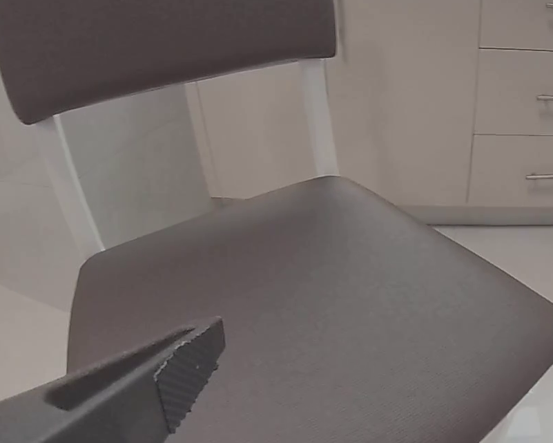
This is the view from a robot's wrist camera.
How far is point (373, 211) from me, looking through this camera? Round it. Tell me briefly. Close to 0.40m.
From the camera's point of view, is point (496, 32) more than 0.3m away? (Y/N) Y
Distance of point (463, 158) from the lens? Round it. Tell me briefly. Estimated at 0.83m.
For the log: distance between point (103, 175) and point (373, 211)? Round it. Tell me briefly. Around 0.63m, point to point.
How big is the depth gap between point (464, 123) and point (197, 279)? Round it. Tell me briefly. About 0.42m.
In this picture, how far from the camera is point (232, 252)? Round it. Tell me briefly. Close to 0.38m.
